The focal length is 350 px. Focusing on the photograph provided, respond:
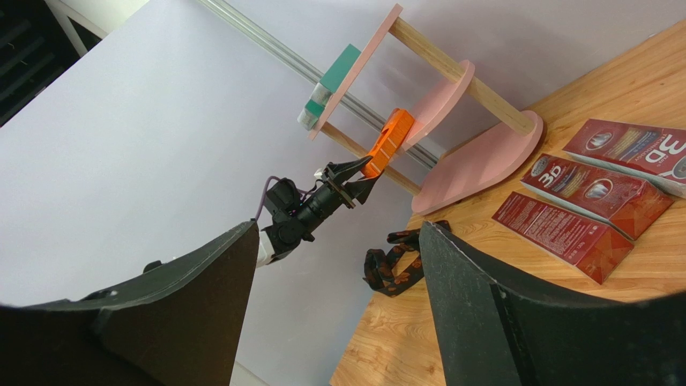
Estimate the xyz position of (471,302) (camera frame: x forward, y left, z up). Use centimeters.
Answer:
(8.8, -3.4, -2.8)

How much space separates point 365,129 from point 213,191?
0.482 metres

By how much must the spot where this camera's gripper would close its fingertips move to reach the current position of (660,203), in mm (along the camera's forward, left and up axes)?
(208, -337, 4)

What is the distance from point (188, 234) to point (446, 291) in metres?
0.836

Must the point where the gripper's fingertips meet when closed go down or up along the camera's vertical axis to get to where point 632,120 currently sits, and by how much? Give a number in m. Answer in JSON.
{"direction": "up", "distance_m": 0.116}

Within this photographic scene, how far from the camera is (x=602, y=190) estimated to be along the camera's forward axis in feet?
1.304

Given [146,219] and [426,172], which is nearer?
[146,219]

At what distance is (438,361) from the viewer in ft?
1.723

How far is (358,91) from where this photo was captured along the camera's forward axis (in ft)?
3.306

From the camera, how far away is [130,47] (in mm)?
892

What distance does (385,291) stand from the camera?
2.538ft

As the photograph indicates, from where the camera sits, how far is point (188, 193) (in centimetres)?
86.1

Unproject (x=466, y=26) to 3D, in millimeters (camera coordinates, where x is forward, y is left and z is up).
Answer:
(686, -256, 330)

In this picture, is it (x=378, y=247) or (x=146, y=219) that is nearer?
(x=146, y=219)

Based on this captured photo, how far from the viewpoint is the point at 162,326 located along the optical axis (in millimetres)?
74

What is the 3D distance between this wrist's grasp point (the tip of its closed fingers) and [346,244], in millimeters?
824

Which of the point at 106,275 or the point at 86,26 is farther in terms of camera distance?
the point at 86,26

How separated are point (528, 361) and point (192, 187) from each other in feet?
2.957

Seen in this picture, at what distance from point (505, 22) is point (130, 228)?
90.8 centimetres

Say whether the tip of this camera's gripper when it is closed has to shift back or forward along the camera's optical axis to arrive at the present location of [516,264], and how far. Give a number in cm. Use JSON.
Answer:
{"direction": "forward", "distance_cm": 35.6}

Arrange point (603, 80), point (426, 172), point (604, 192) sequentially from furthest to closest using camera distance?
point (426, 172), point (603, 80), point (604, 192)

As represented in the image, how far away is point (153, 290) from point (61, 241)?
88.6 centimetres

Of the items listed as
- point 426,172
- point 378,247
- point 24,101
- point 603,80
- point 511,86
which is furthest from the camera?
point 24,101

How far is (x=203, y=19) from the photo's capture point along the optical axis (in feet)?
3.201

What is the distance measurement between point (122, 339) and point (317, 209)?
2.026 ft

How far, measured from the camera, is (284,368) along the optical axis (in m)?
0.845

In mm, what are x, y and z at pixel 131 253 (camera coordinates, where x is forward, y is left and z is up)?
(790, 478, -143)
